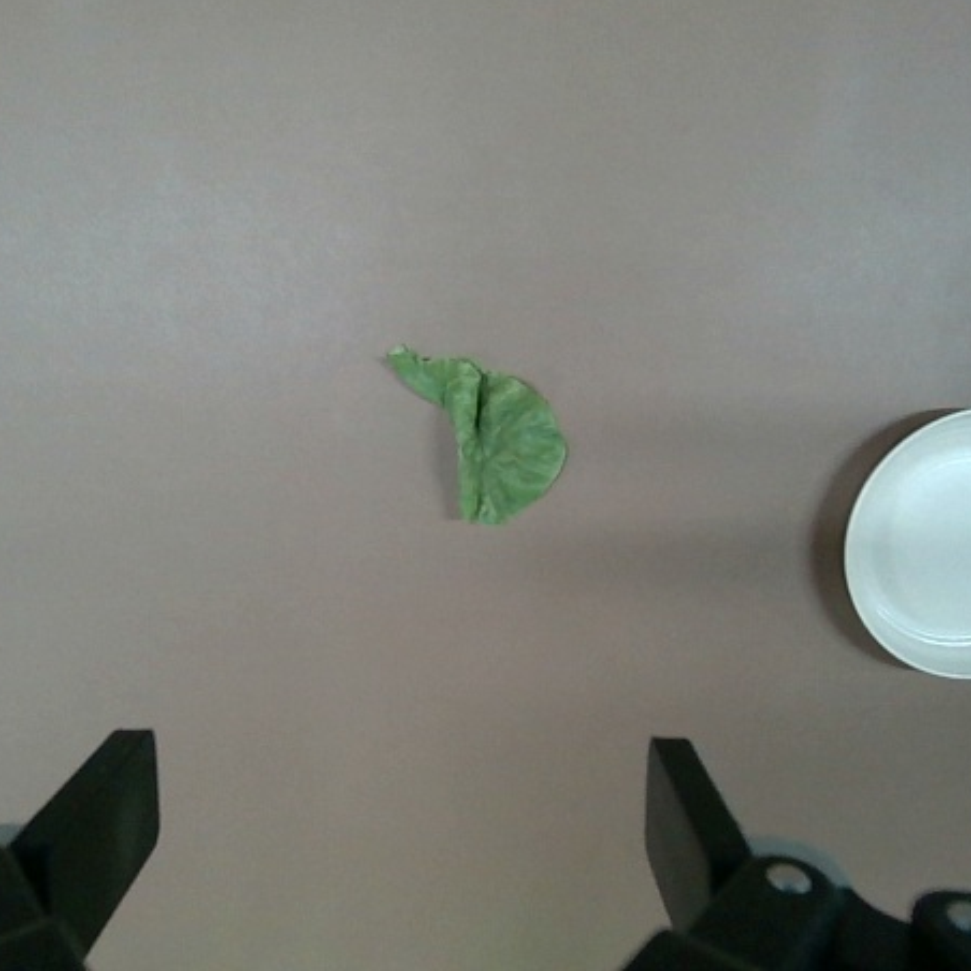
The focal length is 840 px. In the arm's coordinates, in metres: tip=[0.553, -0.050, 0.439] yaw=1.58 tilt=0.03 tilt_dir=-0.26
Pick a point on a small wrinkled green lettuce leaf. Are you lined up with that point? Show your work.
Small wrinkled green lettuce leaf: at (508, 435)
Going straight down, the gripper lands at: (447, 477)
Offset right in the picture: about 0.044 m
Offset up in the picture: about 0.031 m
Picture right, in the arm's axes = (cos(yaw), sin(yaw)) = (cos(1.58), sin(1.58)) = (-0.009, 1.000)
Picture up, in the arm's axes = (-sin(yaw), cos(yaw)) = (-1.000, -0.009)
Move = offset right * picture right + offset up * picture up = 0.044 * (-0.009, 1.000) + 0.031 * (-1.000, -0.009) = (-0.031, 0.044) m
Goal = tip + move = (0.553, -0.050) + (-0.031, 0.044) = (0.522, -0.006) m
Length of the move = sqrt((-0.031)^2 + 0.044^2) = 0.054 m
Lined up (within 0.02 m)? 0.054 >= 0.02, so no
